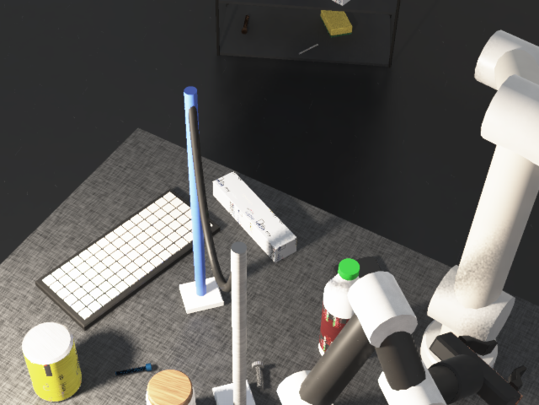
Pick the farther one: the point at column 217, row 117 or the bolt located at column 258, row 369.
The point at column 217, row 117 is deeper.

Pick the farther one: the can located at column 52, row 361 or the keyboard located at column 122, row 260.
The keyboard is deeper.

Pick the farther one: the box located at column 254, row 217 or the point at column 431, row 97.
The point at column 431, row 97 is deeper.

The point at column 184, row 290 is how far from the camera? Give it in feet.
5.3 feet from the camera.

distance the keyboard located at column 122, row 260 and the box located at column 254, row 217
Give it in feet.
Around 0.8 feet.

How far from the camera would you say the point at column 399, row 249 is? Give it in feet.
Somewhere near 5.6 feet.

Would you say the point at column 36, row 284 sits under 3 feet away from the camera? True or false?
False

